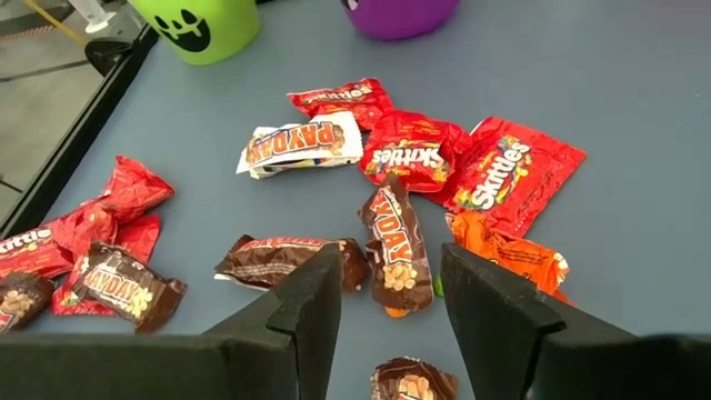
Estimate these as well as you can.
**Which way would a fan aimed from the orange candy packet at (519, 255) at the dark brown candy at (26, 288) push the air, right or left as seen by the camera?**
Left

**Suppose the brown Payday bar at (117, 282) is dragged straight away from the orange candy packet at (519, 255). Which way does it move in the camera's view, right or left?**
Left

**Is the brown Payday bar lost if only the left half of the frame is kept?**
No

